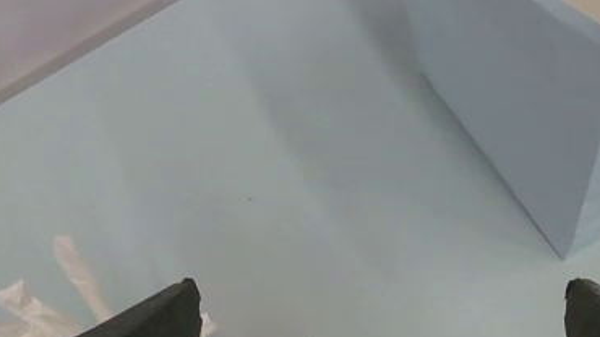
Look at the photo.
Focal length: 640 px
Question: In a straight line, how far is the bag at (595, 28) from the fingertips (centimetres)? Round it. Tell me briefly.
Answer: Approximately 15 cm.

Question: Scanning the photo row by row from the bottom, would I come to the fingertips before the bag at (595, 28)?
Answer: Yes.

